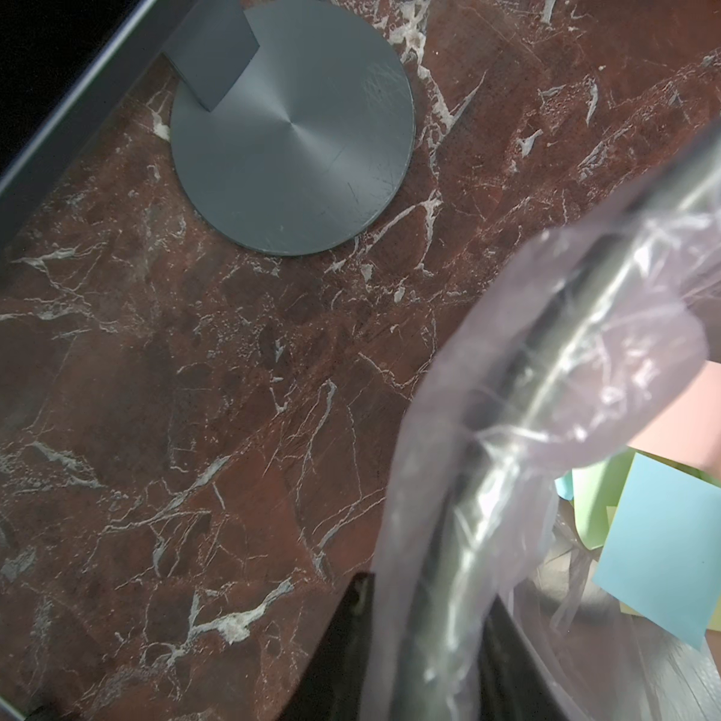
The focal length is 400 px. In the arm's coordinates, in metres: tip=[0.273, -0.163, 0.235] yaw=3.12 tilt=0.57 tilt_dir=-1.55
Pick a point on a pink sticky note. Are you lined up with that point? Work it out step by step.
Pink sticky note: pixel (700, 434)
Spot straight below the gripper: (417, 586)
Gap right in the image ~ 0.140 m
Gap up in the image ~ 0.024 m
Image right, in the arm's axes = (cos(yaw), sin(yaw)) = (cos(3.12), sin(3.12)) = (-1.000, 0.022)
Image up, in the arm's axes = (-sin(yaw), cos(yaw)) = (-0.022, -1.000)
Move = gap right * image right + gap up * image up = 0.140 * (-1.000, 0.022) + 0.024 * (-0.022, -1.000) = (-0.141, -0.021) m
Goal = tip + move = (0.273, -0.163) + (-0.141, -0.021) = (0.132, -0.184) m
Length of the move = sqrt((-0.141)**2 + (-0.021)**2) = 0.143 m
Lined up (within 0.02 m)? 0.143 >= 0.02, so no
